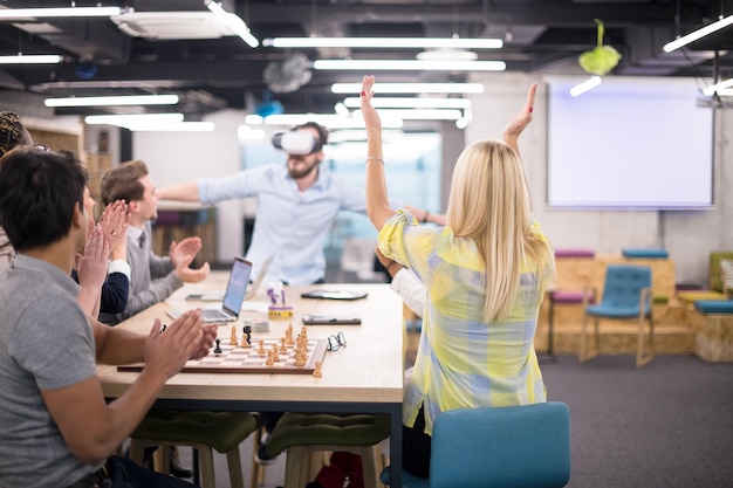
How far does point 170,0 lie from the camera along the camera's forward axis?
17.8 ft

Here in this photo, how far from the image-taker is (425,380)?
8.07ft

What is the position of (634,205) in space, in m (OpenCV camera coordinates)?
(3.12, -0.45, 9.47)

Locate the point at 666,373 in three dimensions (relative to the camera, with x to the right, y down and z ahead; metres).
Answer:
(2.62, 1.13, 7.08)

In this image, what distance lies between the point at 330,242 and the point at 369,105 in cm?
1500

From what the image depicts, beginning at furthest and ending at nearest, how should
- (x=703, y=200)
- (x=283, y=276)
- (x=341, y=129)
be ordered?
1. (x=341, y=129)
2. (x=703, y=200)
3. (x=283, y=276)

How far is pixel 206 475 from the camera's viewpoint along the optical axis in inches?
110

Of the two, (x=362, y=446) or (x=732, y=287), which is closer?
(x=362, y=446)

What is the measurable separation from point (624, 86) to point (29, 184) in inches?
347

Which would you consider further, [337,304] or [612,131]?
[612,131]

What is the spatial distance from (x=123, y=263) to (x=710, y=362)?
20.1 feet

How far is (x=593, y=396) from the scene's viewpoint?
627 cm

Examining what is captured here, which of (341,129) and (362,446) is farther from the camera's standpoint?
(341,129)

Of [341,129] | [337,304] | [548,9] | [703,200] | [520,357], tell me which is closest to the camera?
[520,357]

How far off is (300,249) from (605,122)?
5.91 m

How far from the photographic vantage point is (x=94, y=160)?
1484 centimetres

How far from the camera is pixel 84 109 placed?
40.6 feet

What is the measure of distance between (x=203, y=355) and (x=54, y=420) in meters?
0.49

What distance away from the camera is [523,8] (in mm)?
8078

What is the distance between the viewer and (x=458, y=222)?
232 cm

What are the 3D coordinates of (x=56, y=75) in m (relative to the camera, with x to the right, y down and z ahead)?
(-4.06, -2.21, 10.64)

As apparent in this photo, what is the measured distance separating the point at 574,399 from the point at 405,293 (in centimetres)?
350

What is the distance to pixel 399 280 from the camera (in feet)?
10.2
